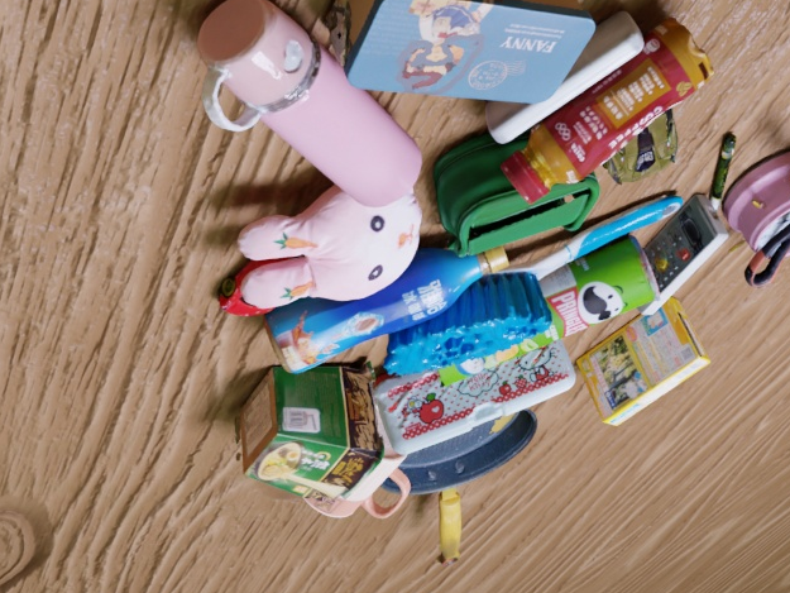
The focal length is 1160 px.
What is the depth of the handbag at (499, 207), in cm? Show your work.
Edge pixels: (434, 194), (600, 194)
Real size ≈ 14.0 cm
Size in pixels = 600 - 434 = 166 px
Distance from the camera = focal length · real size / size in pixels = 1160 · 14.0 / 166 = 97.8 cm
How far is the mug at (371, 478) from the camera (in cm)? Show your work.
Edge pixels: (377, 409), (306, 504)
Real size ≈ 12.8 cm
Size in pixels = √((377 - 306)² + (504 - 409)²) = 119 px
Distance from the camera = focal length · real size / size in pixels = 1160 · 12.8 / 119 = 124.8 cm
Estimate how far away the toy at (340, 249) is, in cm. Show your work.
Edge pixels: (238, 247), (421, 225)
Real size ≈ 14.8 cm
Size in pixels = √((421 - 238)² + (247 - 225)²) = 184 px
Distance from the camera = focal length · real size / size in pixels = 1160 · 14.8 / 184 = 93.3 cm
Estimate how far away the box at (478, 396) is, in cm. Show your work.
Edge pixels: (381, 421), (568, 352)
Real size ≈ 20.7 cm
Size in pixels = √((568 - 381)² + (421 - 352)²) = 199 px
Distance from the camera = focal length · real size / size in pixels = 1160 · 20.7 / 199 = 120.7 cm
